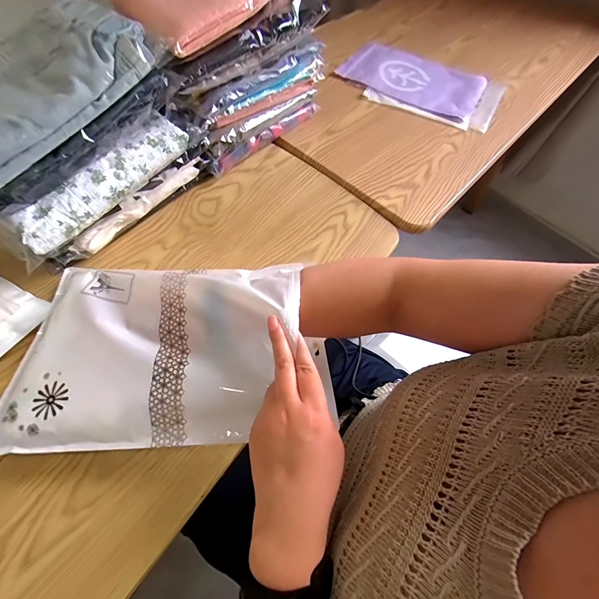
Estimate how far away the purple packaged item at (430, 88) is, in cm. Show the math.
Edge pixels: (340, 65), (494, 113)
Real span: about 37.7 cm
Span in pixels = sqrt((494 - 340)^2 + (113 - 65)^2) = 161 px
Focal length: about 300 px
Depth = focal length * real span / span in pixels = 300 * 37.7 / 161 = 70.2 cm
